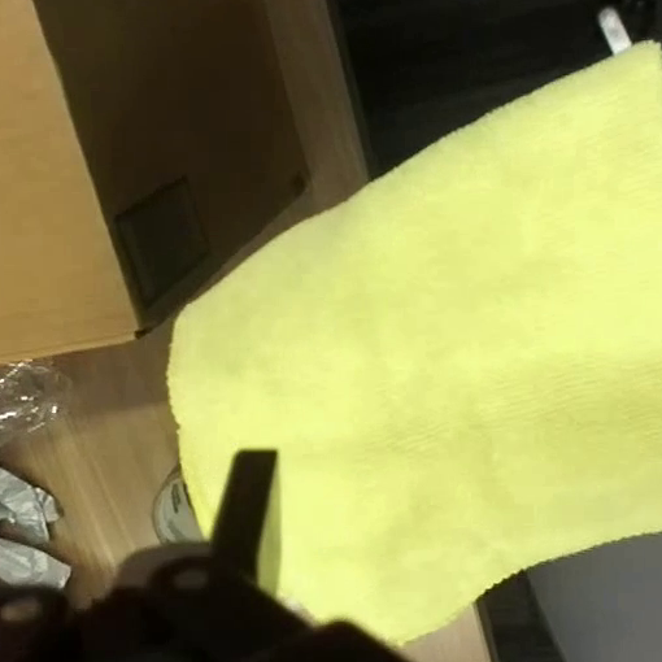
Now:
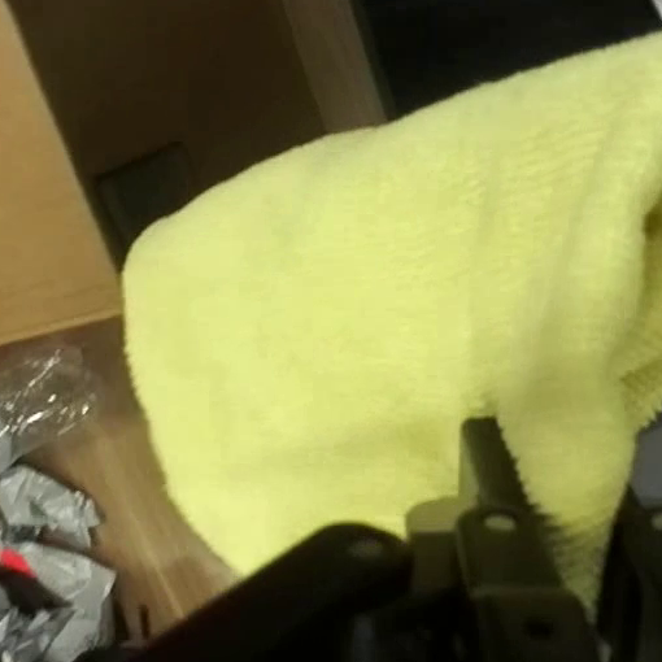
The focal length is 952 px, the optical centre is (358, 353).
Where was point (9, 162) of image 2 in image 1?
[41, 199]
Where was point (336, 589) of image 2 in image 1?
on the gripper
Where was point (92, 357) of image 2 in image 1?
[63, 360]
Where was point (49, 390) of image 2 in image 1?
[21, 389]
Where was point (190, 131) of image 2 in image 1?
[195, 168]
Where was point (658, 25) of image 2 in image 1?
[606, 59]
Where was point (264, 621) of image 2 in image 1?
on the gripper
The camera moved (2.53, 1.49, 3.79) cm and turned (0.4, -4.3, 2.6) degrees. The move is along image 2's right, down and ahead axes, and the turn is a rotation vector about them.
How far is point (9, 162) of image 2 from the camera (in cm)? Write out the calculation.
Same point in image 1: (41, 199)
Lens distortion: small
With the camera's turn undone = (41, 199) rotated by (-0.4, 4.3, -2.6) degrees = (113, 222)
Disparity in x = 113 − 9 = 104 px
Pixels from centre = 113 − 358 = -245 px
Depth = (focal length × move right − pixels from centre × move ahead) ÷ disparity = (952 × 2.53 − (-245) × 3.79) ÷ 104 = (2408.56 − (-928.55)) ÷ 104 = 3337.11 ÷ 104 = 32.1 cm
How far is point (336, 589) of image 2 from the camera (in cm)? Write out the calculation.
Same point in image 1: it moves with the camera, so can't triangulate
Depth by eye ≈ 11.1 cm
